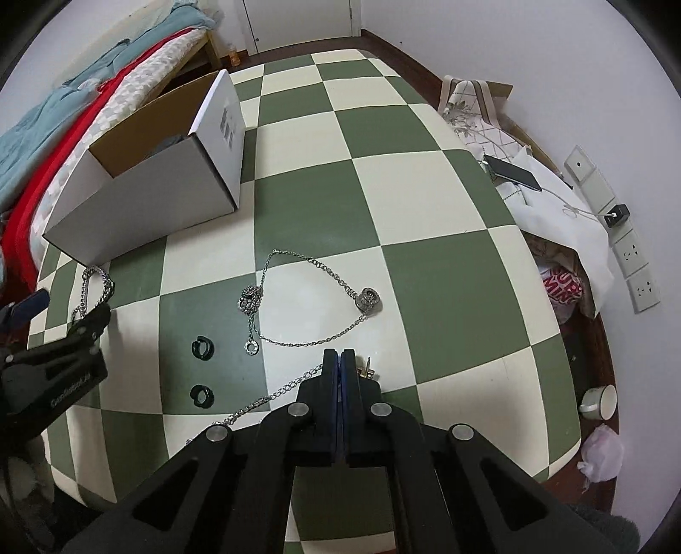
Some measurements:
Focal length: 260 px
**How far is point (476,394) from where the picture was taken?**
12 cm

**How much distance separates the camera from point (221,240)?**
16 cm

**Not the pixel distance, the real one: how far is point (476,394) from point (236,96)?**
29 cm

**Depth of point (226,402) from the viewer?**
13 cm

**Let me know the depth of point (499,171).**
47 cm

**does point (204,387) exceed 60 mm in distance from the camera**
Yes

